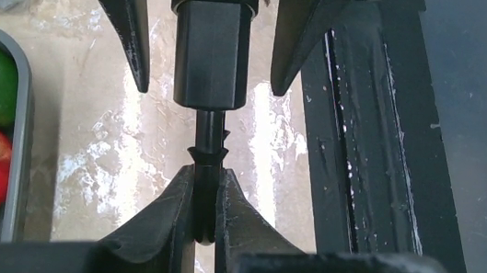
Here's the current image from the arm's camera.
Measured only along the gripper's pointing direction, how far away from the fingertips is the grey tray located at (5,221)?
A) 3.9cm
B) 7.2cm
A
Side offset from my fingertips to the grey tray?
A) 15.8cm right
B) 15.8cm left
B
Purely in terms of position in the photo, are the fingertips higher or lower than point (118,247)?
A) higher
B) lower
A
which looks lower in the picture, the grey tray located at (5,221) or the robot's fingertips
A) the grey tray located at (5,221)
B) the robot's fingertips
A
